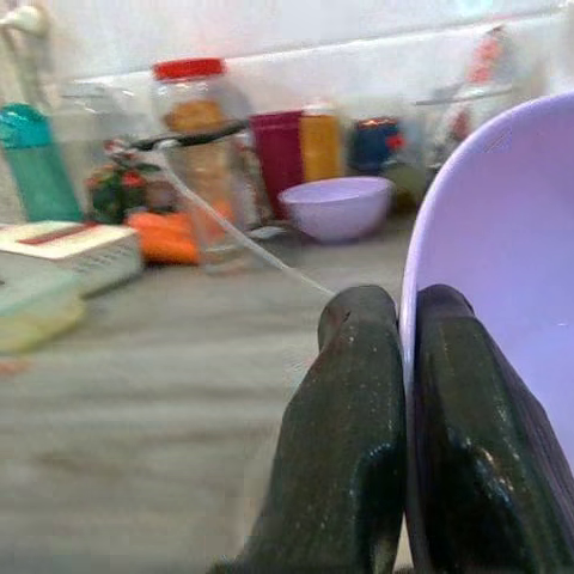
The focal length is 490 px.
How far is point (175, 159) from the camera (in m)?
0.47
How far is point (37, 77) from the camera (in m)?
0.89
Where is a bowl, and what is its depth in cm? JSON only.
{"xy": [323, 203], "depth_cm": 57.5}
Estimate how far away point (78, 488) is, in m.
0.26
